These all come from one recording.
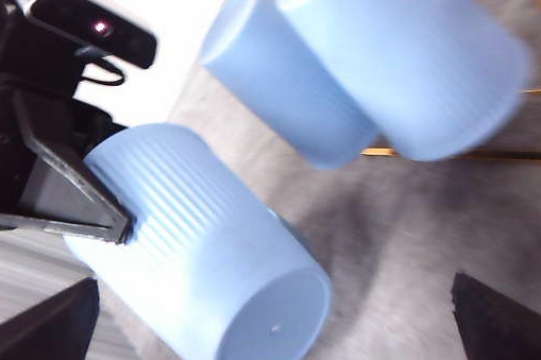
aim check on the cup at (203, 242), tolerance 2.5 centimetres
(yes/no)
No.
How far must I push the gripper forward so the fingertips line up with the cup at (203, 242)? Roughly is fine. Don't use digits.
Eight centimetres.
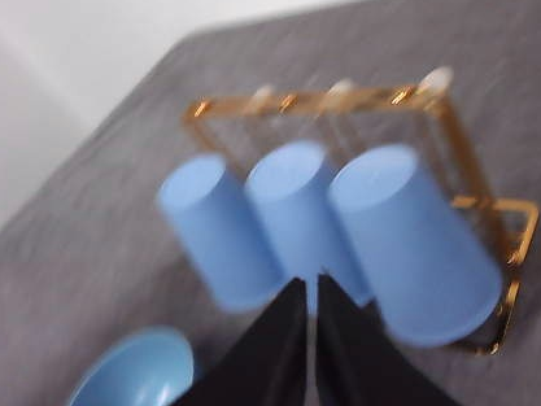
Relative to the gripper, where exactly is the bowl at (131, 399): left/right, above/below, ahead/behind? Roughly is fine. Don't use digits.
Left by fifteen centimetres, then down by twenty-nine centimetres, then forward by twenty-seven centimetres.
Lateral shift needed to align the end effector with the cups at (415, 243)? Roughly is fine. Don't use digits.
Right by six centimetres.
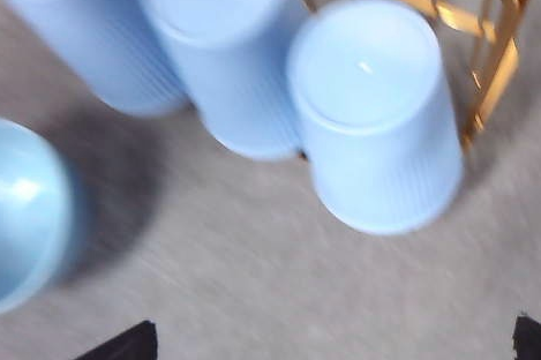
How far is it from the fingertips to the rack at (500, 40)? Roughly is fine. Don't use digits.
Thirteen centimetres.
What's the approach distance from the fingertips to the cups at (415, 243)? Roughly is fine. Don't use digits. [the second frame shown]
Nineteen centimetres.
